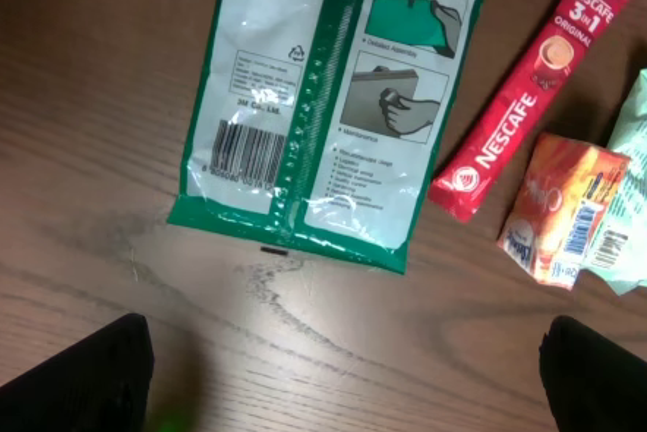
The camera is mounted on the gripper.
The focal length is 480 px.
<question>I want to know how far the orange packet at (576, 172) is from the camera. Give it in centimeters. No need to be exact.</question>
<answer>23</answer>
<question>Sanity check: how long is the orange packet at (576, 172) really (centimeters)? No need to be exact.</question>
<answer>7</answer>
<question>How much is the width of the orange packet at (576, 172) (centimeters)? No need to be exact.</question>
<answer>5</answer>
